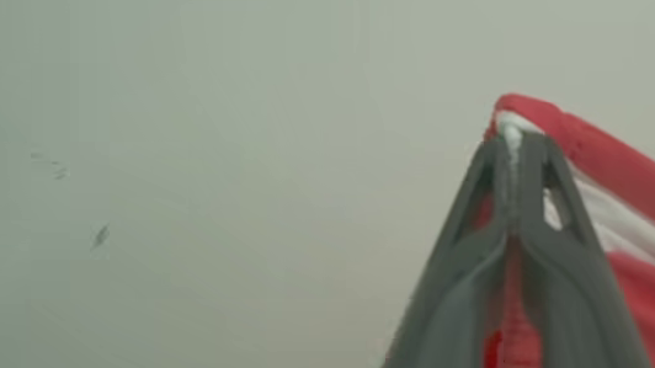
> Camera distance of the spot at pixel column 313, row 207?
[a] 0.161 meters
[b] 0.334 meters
b
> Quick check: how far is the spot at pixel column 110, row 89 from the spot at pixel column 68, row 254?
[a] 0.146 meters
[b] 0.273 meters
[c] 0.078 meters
c
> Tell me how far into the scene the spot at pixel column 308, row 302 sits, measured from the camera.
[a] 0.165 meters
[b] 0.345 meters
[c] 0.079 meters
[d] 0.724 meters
b
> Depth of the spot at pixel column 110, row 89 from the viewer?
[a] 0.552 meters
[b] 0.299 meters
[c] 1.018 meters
b
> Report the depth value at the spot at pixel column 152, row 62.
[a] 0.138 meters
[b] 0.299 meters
b
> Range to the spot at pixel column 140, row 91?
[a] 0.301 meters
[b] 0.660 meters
a
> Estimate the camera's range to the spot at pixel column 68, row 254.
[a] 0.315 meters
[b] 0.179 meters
a
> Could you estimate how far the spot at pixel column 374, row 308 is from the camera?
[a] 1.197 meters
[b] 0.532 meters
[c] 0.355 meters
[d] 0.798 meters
c
